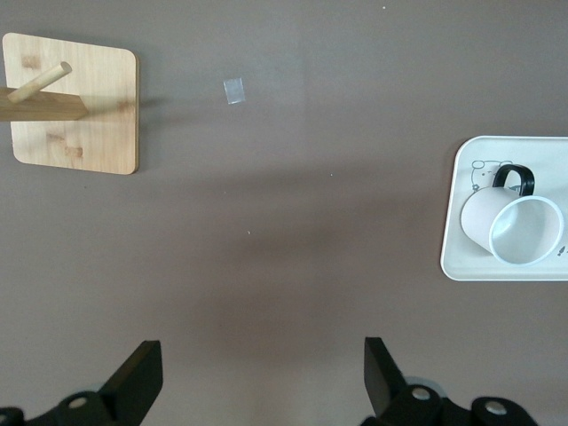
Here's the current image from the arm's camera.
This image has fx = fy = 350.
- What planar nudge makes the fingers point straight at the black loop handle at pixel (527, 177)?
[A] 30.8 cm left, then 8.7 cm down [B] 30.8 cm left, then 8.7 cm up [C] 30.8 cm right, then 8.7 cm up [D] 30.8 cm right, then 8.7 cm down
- [C]
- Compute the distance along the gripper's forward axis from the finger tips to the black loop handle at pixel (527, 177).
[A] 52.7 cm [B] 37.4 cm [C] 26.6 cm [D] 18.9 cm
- [C]
